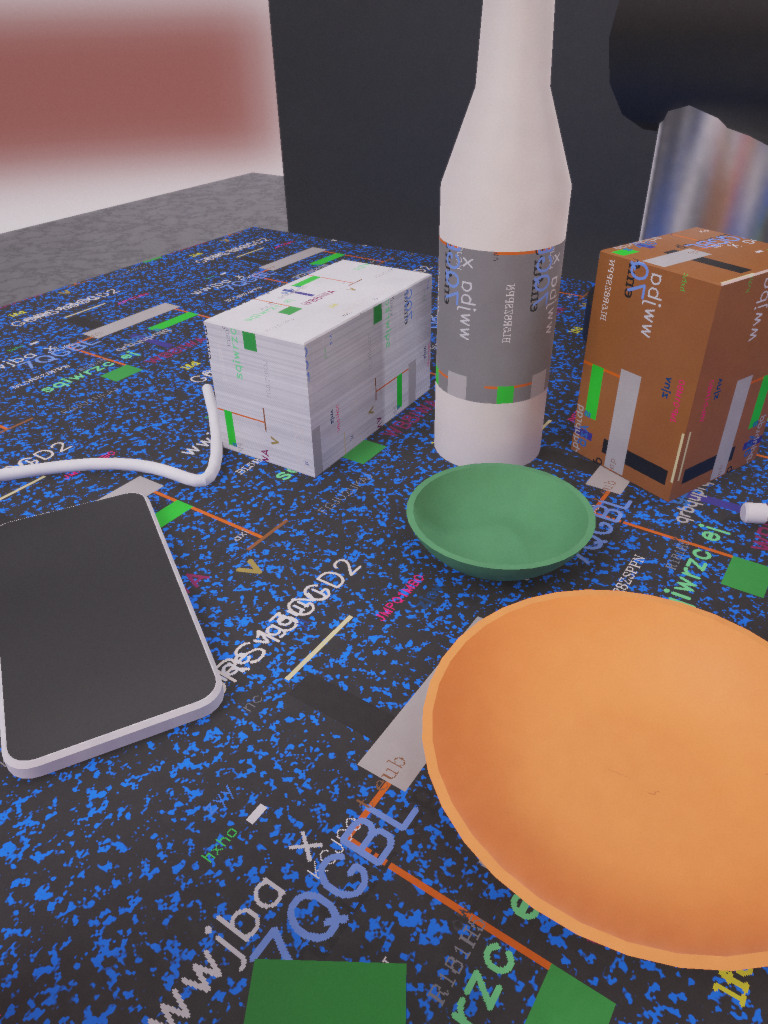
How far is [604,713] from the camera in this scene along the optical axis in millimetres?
253

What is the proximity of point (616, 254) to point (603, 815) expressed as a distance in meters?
0.248

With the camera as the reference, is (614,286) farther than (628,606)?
Yes

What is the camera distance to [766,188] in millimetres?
438

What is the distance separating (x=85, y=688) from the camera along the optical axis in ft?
0.856

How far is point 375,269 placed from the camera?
0.444m

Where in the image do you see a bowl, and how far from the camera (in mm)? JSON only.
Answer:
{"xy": [614, 770], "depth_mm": 234}

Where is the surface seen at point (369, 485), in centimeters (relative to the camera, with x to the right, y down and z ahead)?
(-0.8, -1.4, 38.4)

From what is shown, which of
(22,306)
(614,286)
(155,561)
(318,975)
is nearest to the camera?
(318,975)

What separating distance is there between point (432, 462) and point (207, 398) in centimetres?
15.5

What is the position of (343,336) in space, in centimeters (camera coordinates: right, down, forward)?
(-2.1, -9.0, 37.4)

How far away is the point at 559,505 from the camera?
341 mm

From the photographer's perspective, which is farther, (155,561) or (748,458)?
(748,458)

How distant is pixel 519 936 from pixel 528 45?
32.0 centimetres

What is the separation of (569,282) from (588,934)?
0.588 meters

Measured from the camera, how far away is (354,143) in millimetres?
805

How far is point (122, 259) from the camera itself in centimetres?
386.8

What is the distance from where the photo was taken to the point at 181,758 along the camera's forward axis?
24.6cm
